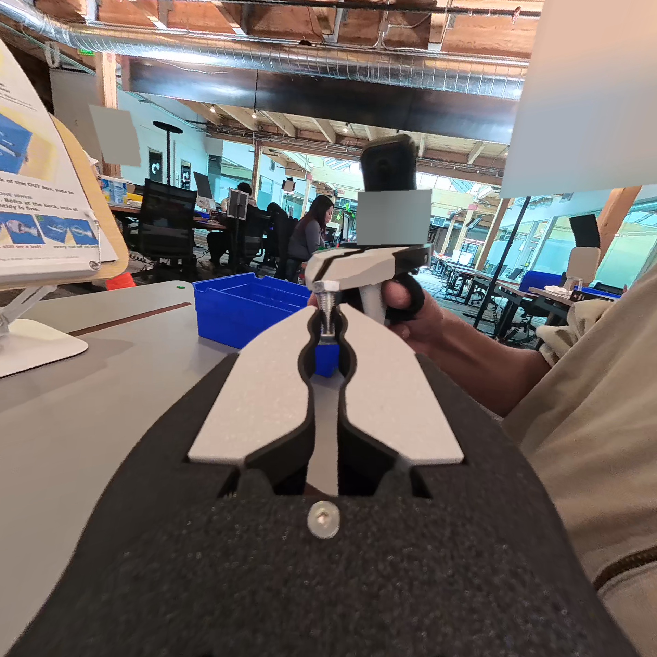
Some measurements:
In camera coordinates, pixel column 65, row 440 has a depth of 10.5 inches.
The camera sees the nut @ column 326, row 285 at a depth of 5.3 inches.
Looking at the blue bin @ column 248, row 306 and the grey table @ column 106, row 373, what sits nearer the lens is the grey table.
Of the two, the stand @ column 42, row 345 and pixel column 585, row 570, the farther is the stand @ column 42, row 345.
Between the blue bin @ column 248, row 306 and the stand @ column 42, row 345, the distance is 11.4 inches.
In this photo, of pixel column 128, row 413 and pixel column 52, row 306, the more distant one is pixel column 52, row 306.
